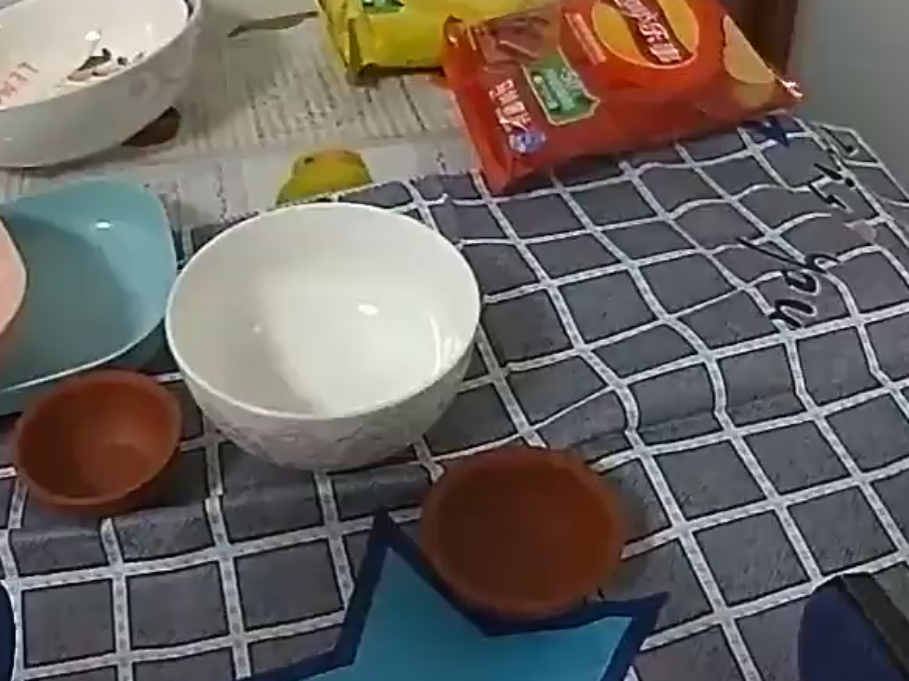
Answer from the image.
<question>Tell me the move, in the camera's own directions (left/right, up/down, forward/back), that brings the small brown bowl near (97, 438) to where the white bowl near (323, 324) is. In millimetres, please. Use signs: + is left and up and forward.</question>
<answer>[-94, 48, 30]</answer>
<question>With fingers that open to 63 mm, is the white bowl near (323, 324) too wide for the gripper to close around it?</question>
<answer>yes</answer>
